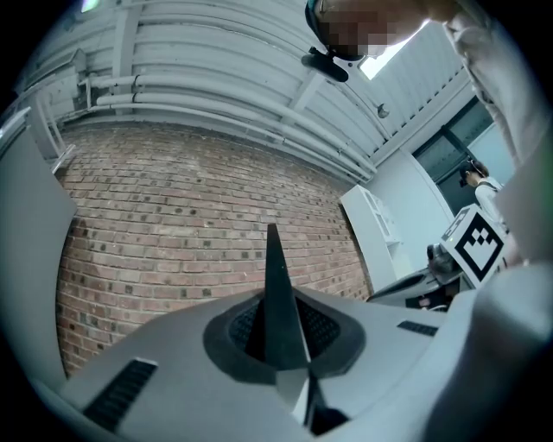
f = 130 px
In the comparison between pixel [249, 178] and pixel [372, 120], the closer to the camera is pixel [249, 178].
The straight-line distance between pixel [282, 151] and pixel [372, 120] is 5.4 feet.
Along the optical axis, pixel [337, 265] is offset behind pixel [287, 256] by 0.6 feet.
